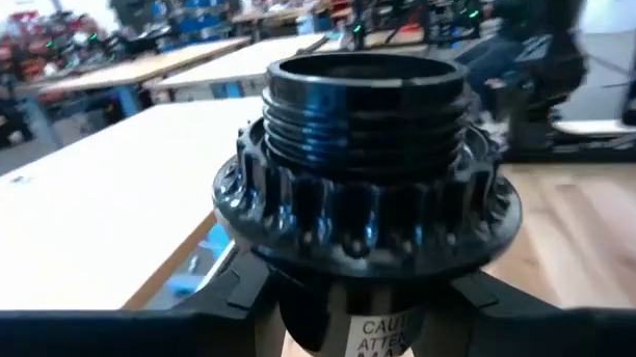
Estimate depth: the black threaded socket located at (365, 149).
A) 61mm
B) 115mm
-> A
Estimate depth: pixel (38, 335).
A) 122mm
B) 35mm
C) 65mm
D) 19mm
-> B
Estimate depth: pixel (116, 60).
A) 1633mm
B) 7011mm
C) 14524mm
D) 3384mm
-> D
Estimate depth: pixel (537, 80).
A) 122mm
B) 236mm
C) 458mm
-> C
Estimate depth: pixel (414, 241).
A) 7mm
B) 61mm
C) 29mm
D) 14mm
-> B
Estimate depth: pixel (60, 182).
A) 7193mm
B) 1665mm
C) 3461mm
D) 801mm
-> D
